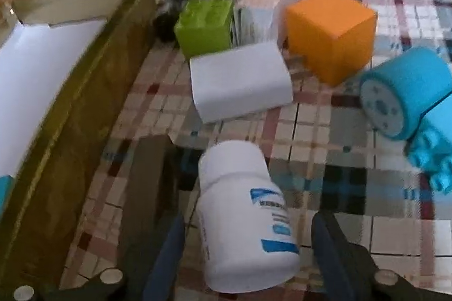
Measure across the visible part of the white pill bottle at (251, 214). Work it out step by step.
Real size: about 3.2 cm
Edge pixels: (198, 222), (287, 210)
Size in pixels = sqrt((287 - 198)^2 + (222 - 210)^2) = 90 px
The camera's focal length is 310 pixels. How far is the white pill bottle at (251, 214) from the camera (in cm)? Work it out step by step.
Depth = focal length * real size / size in pixels = 310 * 3.2 / 90 = 11.0 cm
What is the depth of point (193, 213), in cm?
14.4
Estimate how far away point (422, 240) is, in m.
0.12
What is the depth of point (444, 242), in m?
0.11
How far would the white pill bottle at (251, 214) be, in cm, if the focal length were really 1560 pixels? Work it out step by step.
Depth = focal length * real size / size in pixels = 1560 * 3.2 / 90 = 55.5 cm
